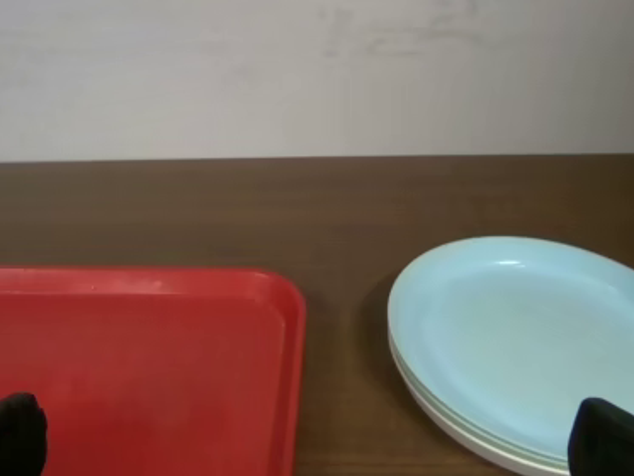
Operator: How far away from the viewer does point (x=619, y=119) sit? Round it. Tell me briefly.
Robot: 61 centimetres or so.
Operator: Under 100 centimetres from the camera, point (x=192, y=68)?
Robot: Yes.
Operator: Identify the one closer to the camera: point (x=104, y=459) or point (x=379, y=16). Tell me briefly.
Robot: Point (x=104, y=459).
Operator: Estimate depth: point (x=68, y=16). Round it. Tell me briefly.
Robot: 55 centimetres from the camera.
Operator: distance from camera to point (x=12, y=141)? Round it. Tell me briefly.
Robot: Roughly 62 centimetres from the viewpoint.
Operator: How far into the scene is point (x=359, y=187), counting from the camera? Round it. Tell me briefly.
Robot: Around 56 centimetres.
Operator: Estimate the true distance between point (x=104, y=459) and point (x=12, y=141). Round it. Tell me briefly.
Robot: roughly 47 centimetres
Operator: Length of the straight line joining point (x=68, y=16) and point (x=359, y=187)? Round it. Tell me briefly.
Robot: Roughly 35 centimetres in a straight line.
